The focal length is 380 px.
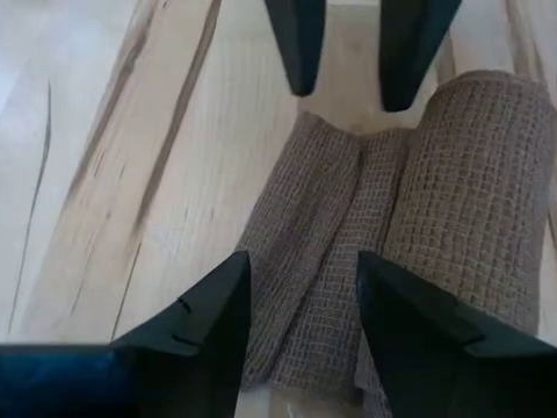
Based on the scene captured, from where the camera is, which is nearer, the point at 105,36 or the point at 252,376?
the point at 252,376

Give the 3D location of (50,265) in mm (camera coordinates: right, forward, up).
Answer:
(-83, 134, -20)

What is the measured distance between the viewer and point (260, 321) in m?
0.120

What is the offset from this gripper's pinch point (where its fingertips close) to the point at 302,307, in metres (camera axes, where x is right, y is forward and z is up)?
(-0.001, 0.014, -0.014)

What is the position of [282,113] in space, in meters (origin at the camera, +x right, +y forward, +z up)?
(0.002, 0.160, 0.041)

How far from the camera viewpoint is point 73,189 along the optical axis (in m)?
0.146

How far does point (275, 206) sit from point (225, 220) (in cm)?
2.0

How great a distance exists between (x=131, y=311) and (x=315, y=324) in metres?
0.062

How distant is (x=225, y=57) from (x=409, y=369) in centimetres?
15.0

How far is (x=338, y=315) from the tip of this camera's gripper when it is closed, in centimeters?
2.1

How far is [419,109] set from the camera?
16.0cm

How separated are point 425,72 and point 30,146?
154mm

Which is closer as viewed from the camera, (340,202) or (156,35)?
(340,202)

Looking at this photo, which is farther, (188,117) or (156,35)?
(156,35)

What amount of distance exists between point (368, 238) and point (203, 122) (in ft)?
0.275

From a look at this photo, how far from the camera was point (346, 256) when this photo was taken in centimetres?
12.6

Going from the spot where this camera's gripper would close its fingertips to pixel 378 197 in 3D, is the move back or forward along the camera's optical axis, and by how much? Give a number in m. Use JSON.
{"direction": "forward", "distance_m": 0.022}

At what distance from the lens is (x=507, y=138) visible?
0.109 m

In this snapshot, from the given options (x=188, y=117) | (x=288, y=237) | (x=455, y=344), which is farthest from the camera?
(x=188, y=117)

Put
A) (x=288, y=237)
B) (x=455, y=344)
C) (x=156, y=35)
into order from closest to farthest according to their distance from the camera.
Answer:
(x=455, y=344)
(x=288, y=237)
(x=156, y=35)

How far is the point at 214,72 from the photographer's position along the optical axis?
170mm

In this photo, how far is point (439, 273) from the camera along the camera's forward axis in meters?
0.097

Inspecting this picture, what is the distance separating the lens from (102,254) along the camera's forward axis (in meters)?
0.136

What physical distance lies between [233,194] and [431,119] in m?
0.074

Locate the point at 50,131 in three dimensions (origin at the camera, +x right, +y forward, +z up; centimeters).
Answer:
(-9.8, 15.8, 3.3)

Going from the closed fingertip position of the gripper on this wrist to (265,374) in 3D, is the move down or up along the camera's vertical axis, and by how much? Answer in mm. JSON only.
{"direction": "down", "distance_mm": 33}

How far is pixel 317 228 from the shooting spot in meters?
0.133
